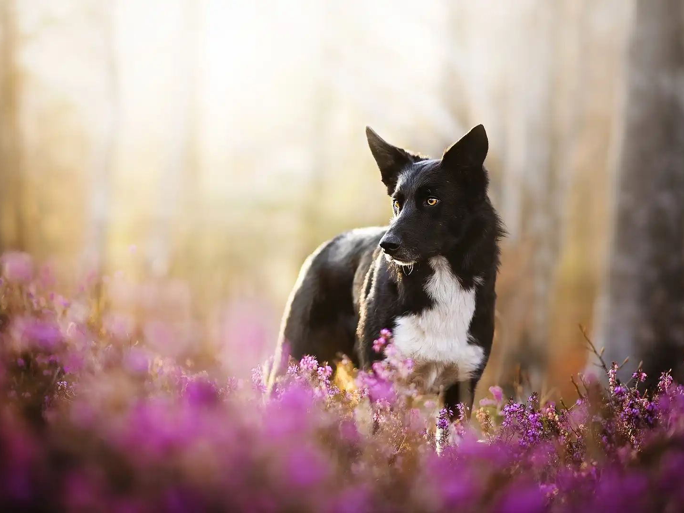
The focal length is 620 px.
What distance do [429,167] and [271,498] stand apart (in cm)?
283

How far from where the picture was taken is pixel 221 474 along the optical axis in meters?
1.48

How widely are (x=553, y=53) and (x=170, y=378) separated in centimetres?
1124

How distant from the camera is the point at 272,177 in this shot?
27.0m

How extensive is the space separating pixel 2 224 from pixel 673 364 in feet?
62.2

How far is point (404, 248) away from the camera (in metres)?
3.61

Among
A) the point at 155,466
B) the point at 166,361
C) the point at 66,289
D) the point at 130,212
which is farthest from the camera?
the point at 130,212

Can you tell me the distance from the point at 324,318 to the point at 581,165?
2267cm

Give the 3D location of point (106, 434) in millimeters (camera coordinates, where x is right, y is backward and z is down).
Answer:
(-622, -1604, 471)

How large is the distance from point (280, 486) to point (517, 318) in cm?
945

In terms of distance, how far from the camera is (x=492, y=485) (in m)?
2.36

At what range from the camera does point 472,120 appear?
1190cm

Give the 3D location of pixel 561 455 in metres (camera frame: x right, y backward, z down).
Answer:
(1.03, -2.96, 0.94)

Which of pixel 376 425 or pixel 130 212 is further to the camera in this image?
pixel 130 212

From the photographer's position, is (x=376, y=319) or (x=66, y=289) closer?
(x=376, y=319)

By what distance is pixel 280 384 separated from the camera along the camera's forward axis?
3.67 m

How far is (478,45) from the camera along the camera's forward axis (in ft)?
40.3

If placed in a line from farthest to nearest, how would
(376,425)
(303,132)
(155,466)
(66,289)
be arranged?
(303,132)
(66,289)
(376,425)
(155,466)

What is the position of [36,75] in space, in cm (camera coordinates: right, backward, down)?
(-1007, -1991, -597)

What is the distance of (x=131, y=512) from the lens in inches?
52.8

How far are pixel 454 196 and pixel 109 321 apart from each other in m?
2.73

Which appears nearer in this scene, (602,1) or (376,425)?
(376,425)

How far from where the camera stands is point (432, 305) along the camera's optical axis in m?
3.86
